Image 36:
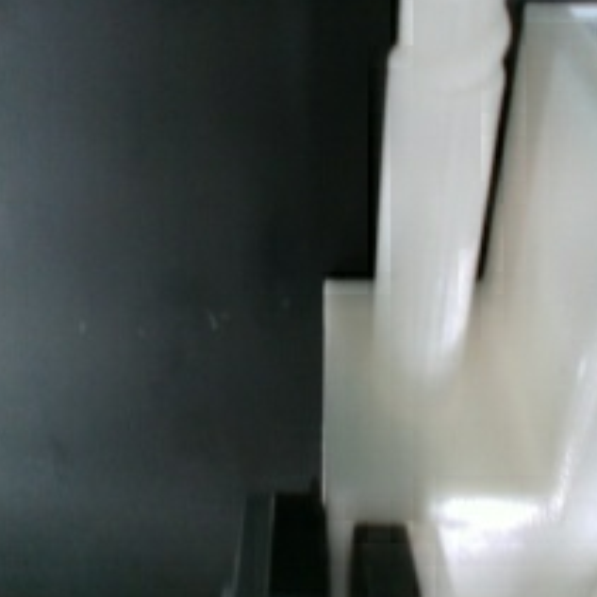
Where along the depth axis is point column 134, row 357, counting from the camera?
9.9 centimetres
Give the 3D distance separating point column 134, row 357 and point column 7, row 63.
4.0 centimetres
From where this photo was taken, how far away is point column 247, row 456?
10.9 centimetres
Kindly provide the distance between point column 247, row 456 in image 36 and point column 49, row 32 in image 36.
6.5 centimetres
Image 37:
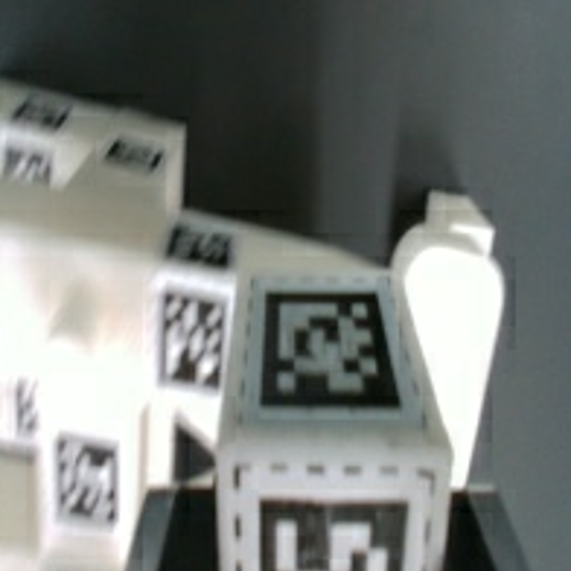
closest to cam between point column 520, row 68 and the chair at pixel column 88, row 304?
the chair at pixel column 88, row 304
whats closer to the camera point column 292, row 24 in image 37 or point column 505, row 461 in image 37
point column 292, row 24 in image 37
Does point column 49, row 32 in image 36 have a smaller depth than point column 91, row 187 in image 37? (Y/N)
Y
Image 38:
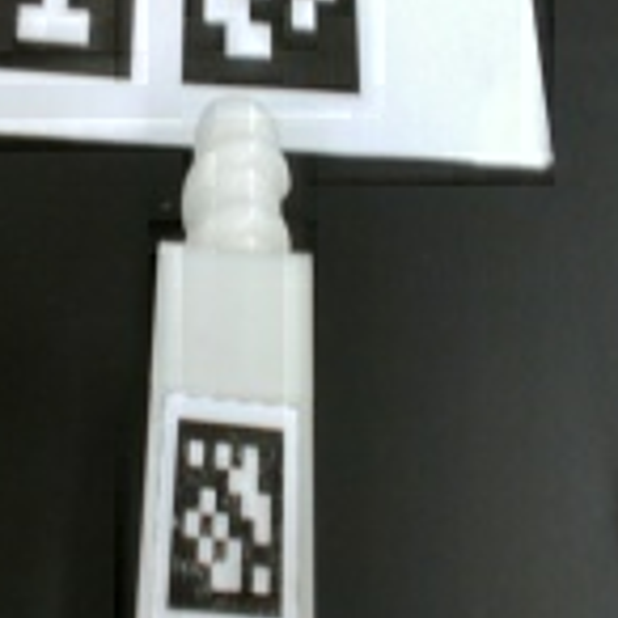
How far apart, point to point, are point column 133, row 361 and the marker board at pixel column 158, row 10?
6.0 centimetres
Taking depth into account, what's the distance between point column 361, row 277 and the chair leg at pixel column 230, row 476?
5.9 centimetres
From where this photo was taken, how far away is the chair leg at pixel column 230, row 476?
11.9 centimetres
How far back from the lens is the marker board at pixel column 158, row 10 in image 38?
18.2 centimetres
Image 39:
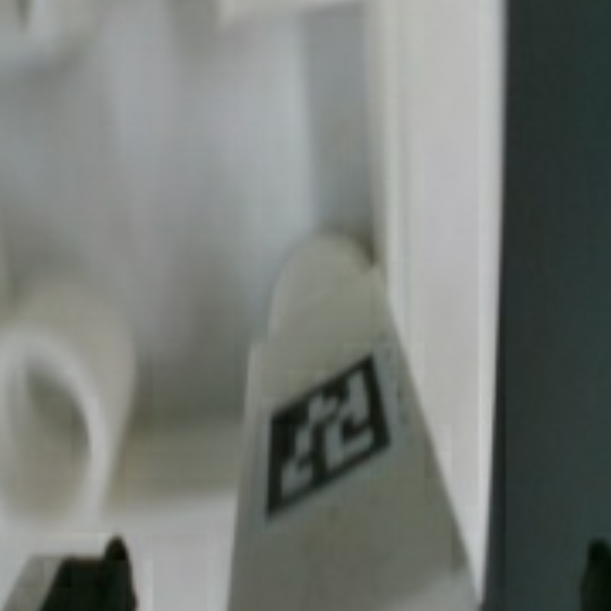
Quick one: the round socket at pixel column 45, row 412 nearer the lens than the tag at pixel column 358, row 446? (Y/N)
N
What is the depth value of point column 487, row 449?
13.0 centimetres
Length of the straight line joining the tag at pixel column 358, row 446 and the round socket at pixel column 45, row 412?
9.7 centimetres
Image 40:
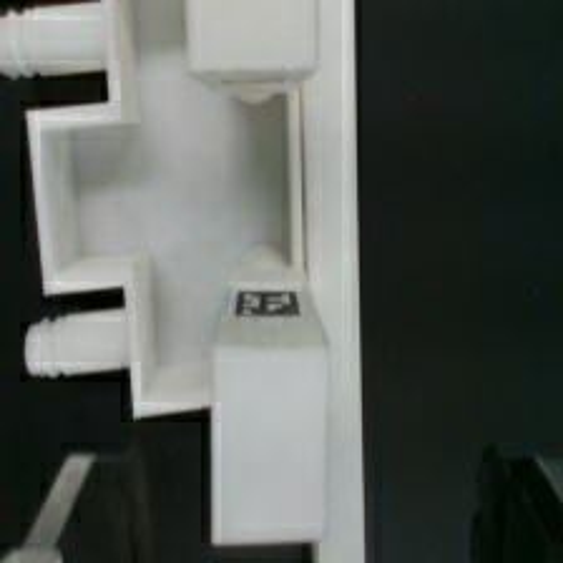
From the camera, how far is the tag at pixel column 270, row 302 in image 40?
13.0 centimetres
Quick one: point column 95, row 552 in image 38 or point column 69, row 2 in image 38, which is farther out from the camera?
point column 69, row 2 in image 38
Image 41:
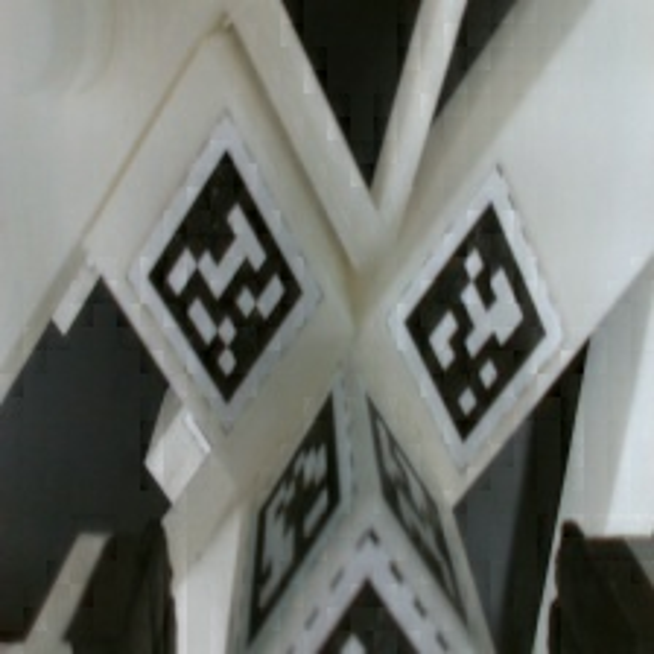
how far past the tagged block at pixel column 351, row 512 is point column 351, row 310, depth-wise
2.9 centimetres
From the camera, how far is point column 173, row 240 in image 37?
16.8 centimetres
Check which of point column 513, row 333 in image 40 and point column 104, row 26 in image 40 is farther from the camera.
point column 513, row 333 in image 40
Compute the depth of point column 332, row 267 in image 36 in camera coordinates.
9.0 centimetres
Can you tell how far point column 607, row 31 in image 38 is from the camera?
19.8 centimetres
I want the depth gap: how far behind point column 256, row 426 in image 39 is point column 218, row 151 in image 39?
3.9 centimetres
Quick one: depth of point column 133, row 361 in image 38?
15.4 centimetres
